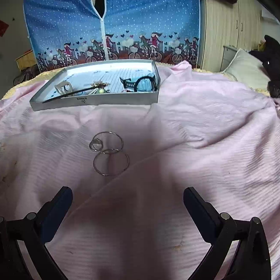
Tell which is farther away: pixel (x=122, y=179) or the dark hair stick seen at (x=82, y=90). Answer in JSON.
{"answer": "dark hair stick seen at (x=82, y=90)"}
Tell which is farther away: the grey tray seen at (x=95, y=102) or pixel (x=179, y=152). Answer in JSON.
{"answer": "grey tray seen at (x=95, y=102)"}
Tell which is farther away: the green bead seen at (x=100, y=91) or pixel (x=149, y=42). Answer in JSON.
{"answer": "pixel (x=149, y=42)"}
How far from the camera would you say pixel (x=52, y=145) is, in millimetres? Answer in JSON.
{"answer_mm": 161}
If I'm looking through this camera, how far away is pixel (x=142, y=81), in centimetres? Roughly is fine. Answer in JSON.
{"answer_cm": 28}
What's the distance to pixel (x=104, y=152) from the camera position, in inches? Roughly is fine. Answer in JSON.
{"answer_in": 7}
